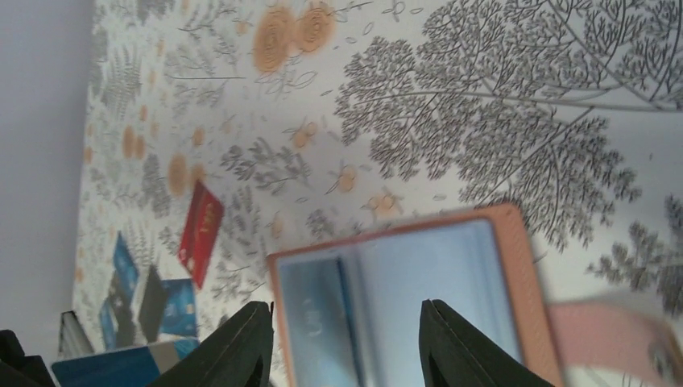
[INFO] farther of the card holder at (418, 290) and the red card at (200, 230): The red card.
[INFO] point (521, 42) camera range: 14 cm.
[INFO] more remote of point (610, 21) and point (51, 161): Point (51, 161).
[INFO] point (75, 73) vs point (194, 71) depth delta: 24 cm.
[INFO] estimated depth of point (334, 118): 20 cm.
[INFO] measured distance the red card at (200, 230) to the card holder at (418, 290): 22 cm.
[INFO] point (160, 47) depth value: 36 cm.
